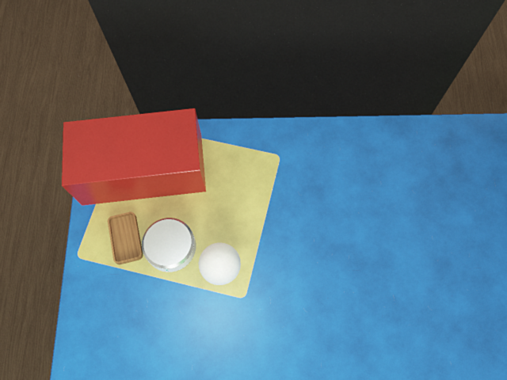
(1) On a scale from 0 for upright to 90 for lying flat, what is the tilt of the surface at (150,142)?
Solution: 90 deg
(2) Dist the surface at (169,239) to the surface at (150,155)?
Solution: 13.8 cm
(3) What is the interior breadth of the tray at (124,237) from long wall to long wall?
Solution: 4.1 cm
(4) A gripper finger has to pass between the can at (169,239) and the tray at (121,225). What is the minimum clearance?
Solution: 0.5 cm
